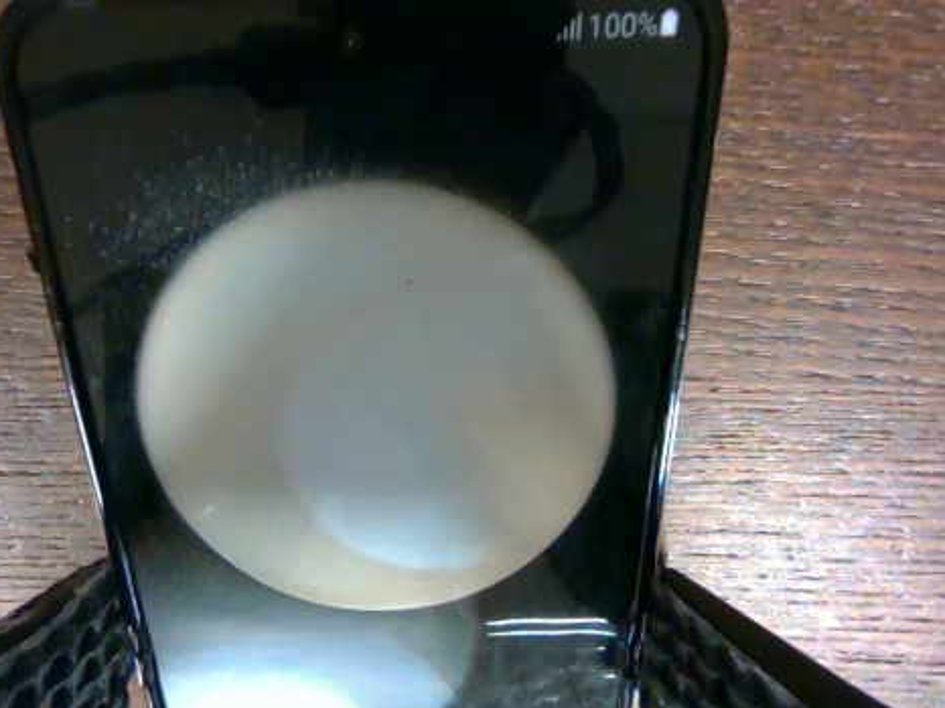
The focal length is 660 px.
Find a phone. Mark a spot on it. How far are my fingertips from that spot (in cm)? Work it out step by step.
Where the fingertips would meet: pixel (392, 600), depth ~ 9.5 cm
Phone: pixel (191, 108), depth ~ 7.1 cm
Ahead = object depth - fingertip depth = 7.1 - 9.5 = -2.4 cm
Right of the fingertips ~ -2.2 cm
Down from the fingertips ~ -6.2 cm
Total distance = sqrt(ahead**2 + right**2 + down**2) = sqrt((-2.4)**2 + (-2.2)**2 + (-6.2)**2) = 7.0 cm
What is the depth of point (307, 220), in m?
0.07
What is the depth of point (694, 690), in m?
0.08
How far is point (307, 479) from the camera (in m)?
0.09
